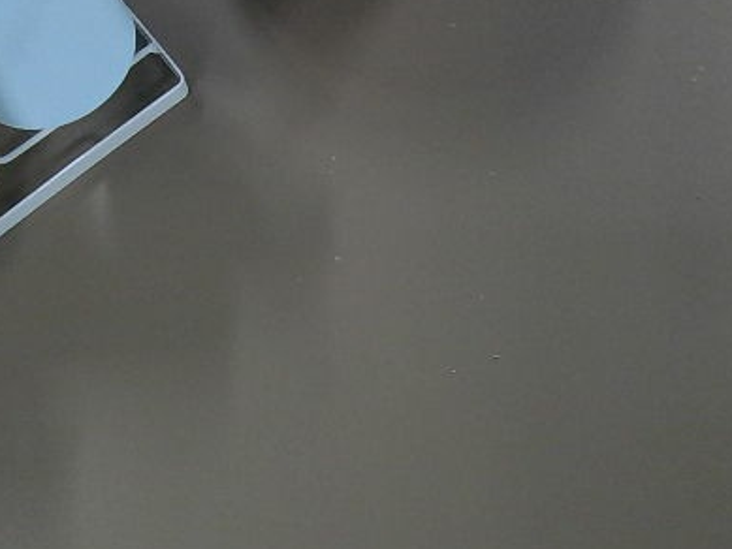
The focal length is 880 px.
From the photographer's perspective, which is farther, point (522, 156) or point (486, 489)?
point (522, 156)

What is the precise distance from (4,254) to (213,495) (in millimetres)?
158

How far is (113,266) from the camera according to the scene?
428 millimetres

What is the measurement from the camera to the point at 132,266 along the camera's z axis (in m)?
0.428

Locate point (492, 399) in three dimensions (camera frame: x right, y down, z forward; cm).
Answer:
(6.0, 6.0, 42.0)

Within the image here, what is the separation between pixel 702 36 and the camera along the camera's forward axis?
1.521ft

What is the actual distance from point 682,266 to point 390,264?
143mm

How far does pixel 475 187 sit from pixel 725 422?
163 mm

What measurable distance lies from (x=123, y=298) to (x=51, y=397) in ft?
0.192

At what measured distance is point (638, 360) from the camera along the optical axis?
16.81 inches

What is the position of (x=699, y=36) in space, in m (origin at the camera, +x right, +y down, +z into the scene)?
(0.171, -0.123, 0.464)

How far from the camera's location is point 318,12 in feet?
1.508

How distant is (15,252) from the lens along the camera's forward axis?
16.83 inches

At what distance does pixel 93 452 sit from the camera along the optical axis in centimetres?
40.8

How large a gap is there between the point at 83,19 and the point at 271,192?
5.38 inches

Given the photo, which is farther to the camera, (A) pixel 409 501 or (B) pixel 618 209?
(B) pixel 618 209

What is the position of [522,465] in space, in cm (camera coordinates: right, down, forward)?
(7.3, 9.0, 41.4)

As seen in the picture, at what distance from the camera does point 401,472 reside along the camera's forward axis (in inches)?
16.21

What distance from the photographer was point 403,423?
417 millimetres

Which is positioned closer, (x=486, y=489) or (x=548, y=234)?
(x=486, y=489)

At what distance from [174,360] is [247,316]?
4.1 cm
